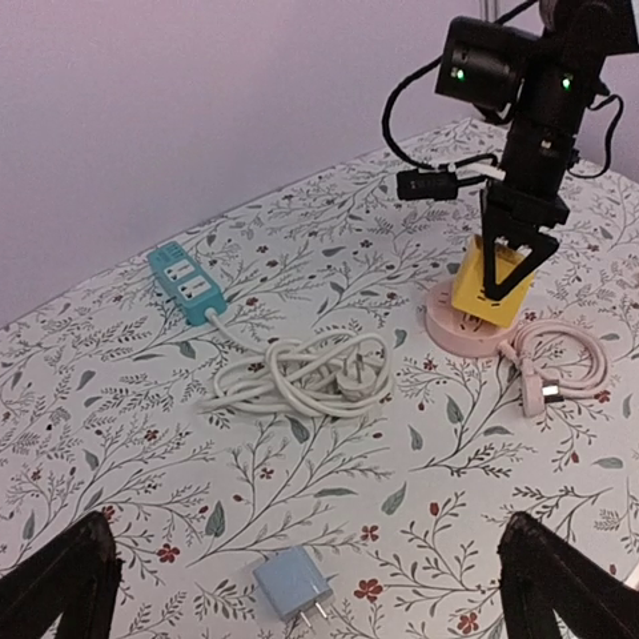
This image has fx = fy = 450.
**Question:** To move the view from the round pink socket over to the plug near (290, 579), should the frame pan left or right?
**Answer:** left

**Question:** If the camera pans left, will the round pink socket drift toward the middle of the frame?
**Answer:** no

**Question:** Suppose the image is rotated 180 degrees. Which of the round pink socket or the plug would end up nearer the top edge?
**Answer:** the plug

